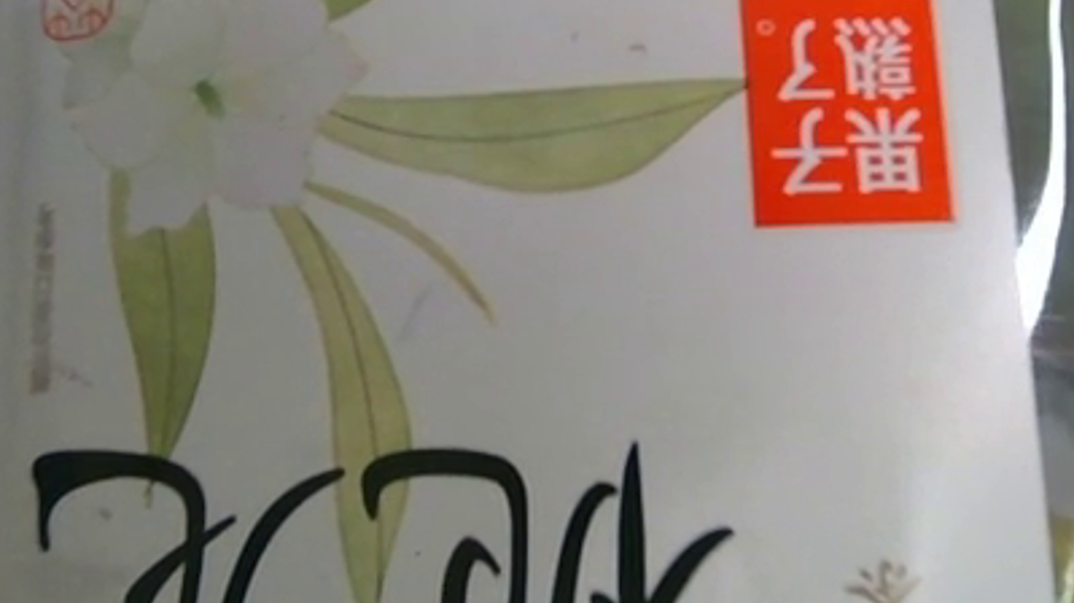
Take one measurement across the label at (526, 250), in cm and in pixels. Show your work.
Real size ≈ 5.2 cm
Edge pixels: (12, 250), (1016, 250)
Size in pixels = 1016 - 12 = 1004 px
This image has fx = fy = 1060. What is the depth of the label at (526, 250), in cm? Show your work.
Distance = focal length * real size / size in pixels = 1060 * 5.2 / 1004 = 5.5 cm
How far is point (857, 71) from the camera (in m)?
0.05
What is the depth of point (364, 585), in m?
0.05
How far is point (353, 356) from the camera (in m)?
0.05
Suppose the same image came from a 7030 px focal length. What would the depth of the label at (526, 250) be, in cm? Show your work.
Distance = focal length * real size / size in pixels = 7030 * 5.2 / 1004 = 36.4 cm
